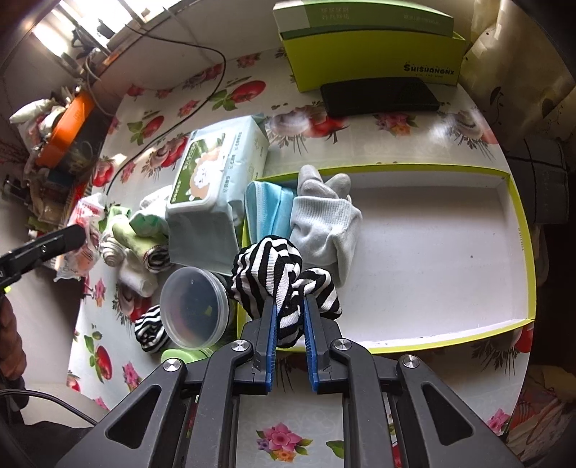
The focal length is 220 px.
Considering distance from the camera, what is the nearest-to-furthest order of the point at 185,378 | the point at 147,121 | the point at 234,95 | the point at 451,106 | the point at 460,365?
the point at 185,378 → the point at 460,365 → the point at 451,106 → the point at 234,95 → the point at 147,121

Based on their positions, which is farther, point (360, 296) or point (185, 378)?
point (360, 296)

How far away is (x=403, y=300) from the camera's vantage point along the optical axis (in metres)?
0.171

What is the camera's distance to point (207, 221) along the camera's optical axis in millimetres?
187

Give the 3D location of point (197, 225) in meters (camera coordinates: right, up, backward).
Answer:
(-0.083, 0.018, -0.192)

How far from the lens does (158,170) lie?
0.322m

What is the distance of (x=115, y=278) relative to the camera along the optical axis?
293 millimetres

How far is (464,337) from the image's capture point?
125 millimetres

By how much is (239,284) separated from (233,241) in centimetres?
6.7

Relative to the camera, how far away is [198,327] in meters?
0.163

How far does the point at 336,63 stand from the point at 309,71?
4.1 centimetres

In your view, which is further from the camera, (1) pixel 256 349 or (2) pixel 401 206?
(2) pixel 401 206

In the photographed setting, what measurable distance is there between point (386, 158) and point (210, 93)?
1.223 feet

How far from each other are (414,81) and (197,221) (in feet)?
1.152

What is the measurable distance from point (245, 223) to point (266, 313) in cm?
11.2

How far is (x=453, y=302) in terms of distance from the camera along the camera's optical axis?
155 mm

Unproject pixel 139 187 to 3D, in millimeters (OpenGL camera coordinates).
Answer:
(-271, 105, -330)

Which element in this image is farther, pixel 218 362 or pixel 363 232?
pixel 363 232

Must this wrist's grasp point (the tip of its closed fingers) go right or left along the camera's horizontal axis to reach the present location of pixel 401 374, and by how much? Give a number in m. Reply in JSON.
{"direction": "right", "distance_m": 0.039}

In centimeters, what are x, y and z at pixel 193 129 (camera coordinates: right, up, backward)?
(-16.6, 20.3, -32.8)

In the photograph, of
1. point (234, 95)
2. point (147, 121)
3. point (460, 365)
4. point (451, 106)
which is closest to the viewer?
point (460, 365)

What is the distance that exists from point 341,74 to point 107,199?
0.516 m

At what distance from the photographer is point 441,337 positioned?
0.149 m

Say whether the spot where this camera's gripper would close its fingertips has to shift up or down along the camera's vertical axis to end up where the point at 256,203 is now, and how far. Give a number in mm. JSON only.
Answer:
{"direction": "up", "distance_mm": 72}

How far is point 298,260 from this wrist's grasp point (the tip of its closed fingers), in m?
0.028

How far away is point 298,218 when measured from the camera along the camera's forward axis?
17.4cm

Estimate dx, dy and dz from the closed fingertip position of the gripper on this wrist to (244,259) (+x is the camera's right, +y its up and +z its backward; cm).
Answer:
(-2.8, 2.7, -0.6)
